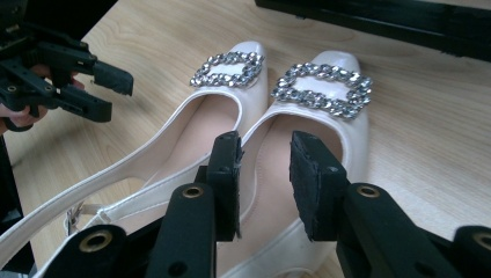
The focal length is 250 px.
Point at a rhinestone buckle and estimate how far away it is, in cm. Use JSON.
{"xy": [342, 108], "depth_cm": 14.3}
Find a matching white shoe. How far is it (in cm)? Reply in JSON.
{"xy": [321, 92], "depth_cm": 15.3}
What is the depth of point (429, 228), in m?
0.137
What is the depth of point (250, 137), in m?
0.167
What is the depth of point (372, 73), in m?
0.190
